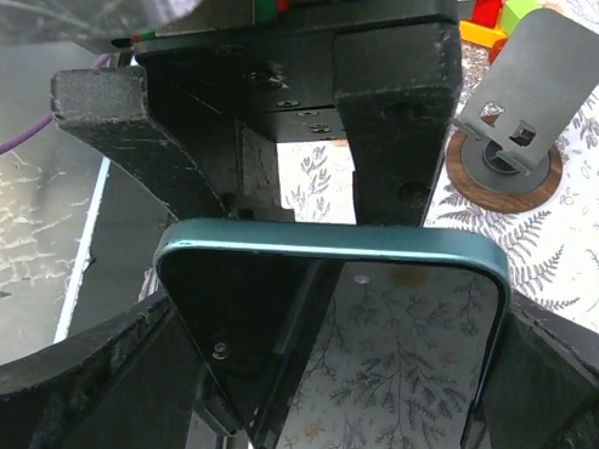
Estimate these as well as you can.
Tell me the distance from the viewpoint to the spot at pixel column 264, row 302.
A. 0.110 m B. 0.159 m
A
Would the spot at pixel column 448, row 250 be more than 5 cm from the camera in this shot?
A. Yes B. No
A
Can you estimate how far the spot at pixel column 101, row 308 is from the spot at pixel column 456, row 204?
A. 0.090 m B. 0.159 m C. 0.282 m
C
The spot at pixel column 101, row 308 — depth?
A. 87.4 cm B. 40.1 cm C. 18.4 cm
B
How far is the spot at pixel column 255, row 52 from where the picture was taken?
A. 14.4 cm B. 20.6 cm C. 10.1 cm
C
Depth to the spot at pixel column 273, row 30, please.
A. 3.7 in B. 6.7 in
A
